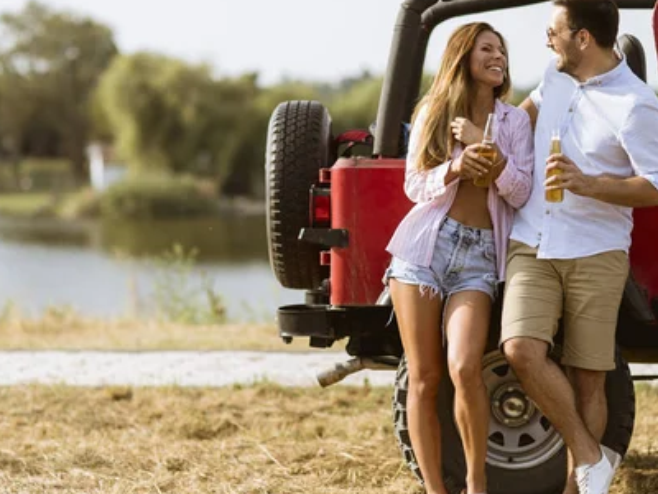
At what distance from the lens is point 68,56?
7553 centimetres

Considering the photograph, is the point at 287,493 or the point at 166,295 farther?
the point at 166,295

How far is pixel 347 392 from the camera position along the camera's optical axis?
836 centimetres

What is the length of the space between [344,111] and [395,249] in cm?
4284

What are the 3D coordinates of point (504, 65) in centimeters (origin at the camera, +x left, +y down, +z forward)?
(-63, -66, 506)

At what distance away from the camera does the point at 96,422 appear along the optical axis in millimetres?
7608

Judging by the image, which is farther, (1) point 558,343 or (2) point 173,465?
(2) point 173,465

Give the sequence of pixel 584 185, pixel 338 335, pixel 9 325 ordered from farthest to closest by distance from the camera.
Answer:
1. pixel 9 325
2. pixel 338 335
3. pixel 584 185

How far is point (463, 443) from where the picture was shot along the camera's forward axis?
5.23 metres

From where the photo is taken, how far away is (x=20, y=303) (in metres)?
16.4

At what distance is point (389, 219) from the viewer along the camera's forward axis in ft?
17.9

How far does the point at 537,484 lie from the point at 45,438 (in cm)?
293

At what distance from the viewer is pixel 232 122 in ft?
180

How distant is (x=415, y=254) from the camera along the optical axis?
507 centimetres

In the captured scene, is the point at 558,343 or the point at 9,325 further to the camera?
the point at 9,325

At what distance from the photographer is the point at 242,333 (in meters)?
11.5

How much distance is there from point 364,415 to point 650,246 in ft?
8.83

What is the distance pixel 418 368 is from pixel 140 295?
12.1 m

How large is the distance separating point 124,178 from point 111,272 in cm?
2489

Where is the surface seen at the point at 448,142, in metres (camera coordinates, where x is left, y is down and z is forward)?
(-0.43, -0.37, 5.02)

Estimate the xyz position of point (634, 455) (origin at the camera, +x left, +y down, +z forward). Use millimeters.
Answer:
(-1460, 996, 6639)

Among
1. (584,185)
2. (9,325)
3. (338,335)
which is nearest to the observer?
(584,185)

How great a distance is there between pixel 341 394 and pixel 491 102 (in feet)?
11.6
